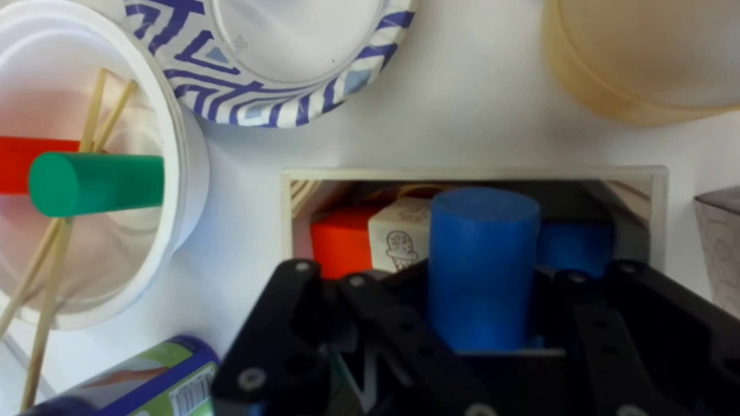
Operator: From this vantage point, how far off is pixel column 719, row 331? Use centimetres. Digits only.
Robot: 10.1
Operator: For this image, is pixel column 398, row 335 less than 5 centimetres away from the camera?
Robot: nope
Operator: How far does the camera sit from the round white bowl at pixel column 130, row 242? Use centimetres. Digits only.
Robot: 25.3
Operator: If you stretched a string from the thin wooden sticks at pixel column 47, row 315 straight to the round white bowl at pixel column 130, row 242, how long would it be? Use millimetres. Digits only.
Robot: 61
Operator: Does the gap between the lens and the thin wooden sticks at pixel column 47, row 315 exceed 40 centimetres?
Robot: nope
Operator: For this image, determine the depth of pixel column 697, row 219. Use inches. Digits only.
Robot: 7.1
